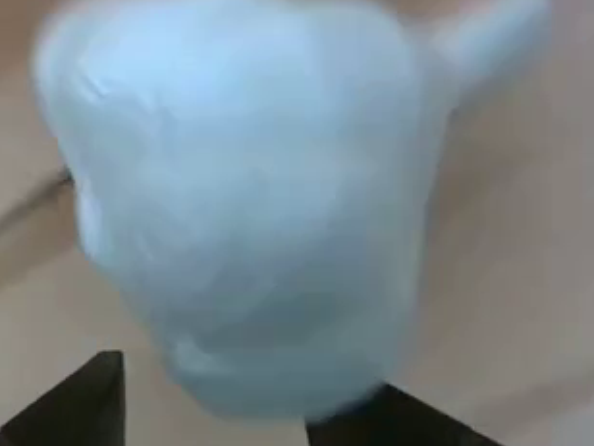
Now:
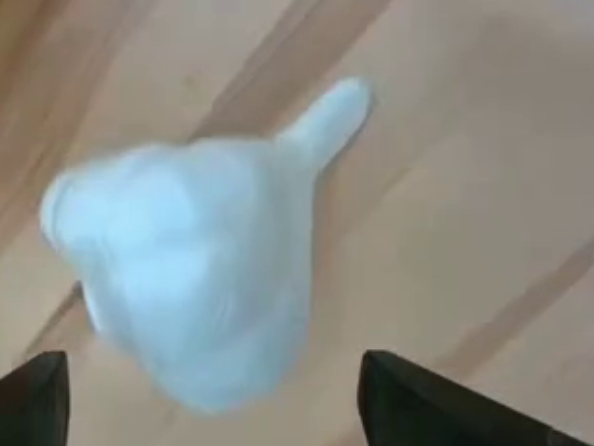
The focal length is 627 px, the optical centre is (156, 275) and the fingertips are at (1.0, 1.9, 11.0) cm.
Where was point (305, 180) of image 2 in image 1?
[445, 111]
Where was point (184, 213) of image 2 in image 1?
[306, 99]
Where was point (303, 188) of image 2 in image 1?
[440, 121]
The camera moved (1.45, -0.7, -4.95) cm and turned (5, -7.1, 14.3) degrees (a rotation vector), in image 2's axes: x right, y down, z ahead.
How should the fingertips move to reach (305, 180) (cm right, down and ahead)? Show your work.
In image 1: (445, 111)
Lens distortion: small
With the camera's turn undone = (445, 111) rotated by (-5, 7.1, -14.3) degrees = (490, 81)
Parallax in x = 490 - 305 = 185 px
Pixels from centre = 490 - 156 = 334 px
Depth = (focal length * move right - pixels from centre * move ahead) / parallax = (627 * 1.45 - 334 * (-4.95)) / 185 = (909.15 - (-1653.3)) / 185 = 2562.45 / 185 = 13.9 cm
Right of the camera = (x - centre x) * depth / focal length = (305 - 156) * 13.9 / 627 = 3.3 cm
Down from the camera = (y - centre y) * depth / focal length = (180 - 275) * 13.9 / 627 = -2.1 cm
From the fingertips = (right, down, depth) - fingertips = (3.3, -2.1, 13.9) - (1.0, 1.9, 11.0) = (2.3, -4.0, 2.9) cm
Between the fingers? no
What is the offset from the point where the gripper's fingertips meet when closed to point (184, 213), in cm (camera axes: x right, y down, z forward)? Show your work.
In image 1: (306, 99)
Lens distortion: small
With the camera's turn undone = (306, 99) rotated by (-5, 7.1, -14.3) degrees = (343, 110)
Parallax in x = 343 - 184 = 159 px
Pixels from centre = 343 - 156 = 187 px
Depth = (focal length * move right - pixels from centre * move ahead) / parallax = (627 * 1.45 - 187 * (-4.95)) / 159 = (909.15 - (-925.65)) / 159 = 1834.8 / 159 = 11.5 cm
Right of the camera = (x - centre x) * depth / focal length = (184 - 156) * 11.5 / 627 = 0.5 cm
Down from the camera = (y - centre y) * depth / focal length = (213 - 275) * 11.5 / 627 = -1.1 cm
From the fingertips = (right, down, depth) - fingertips = (0.5, -1.1, 11.5) - (1.0, 1.9, 11.0) = (-0.5, -3.0, 0.5) cm
Between the fingers? no
